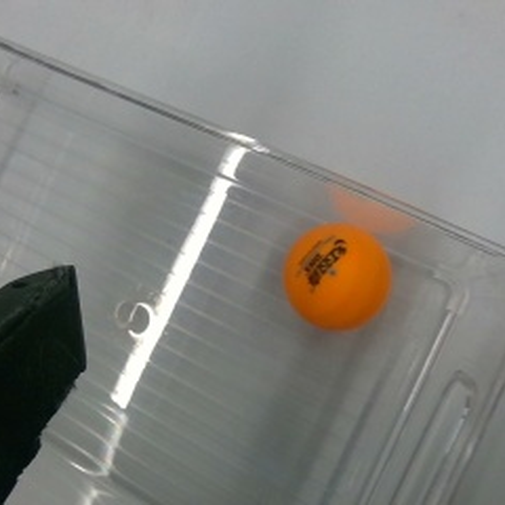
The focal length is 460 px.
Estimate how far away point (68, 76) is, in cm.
23.8
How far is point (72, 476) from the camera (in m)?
0.221
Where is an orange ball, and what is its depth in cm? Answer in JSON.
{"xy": [337, 268], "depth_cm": 15.7}
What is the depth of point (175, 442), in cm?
21.2
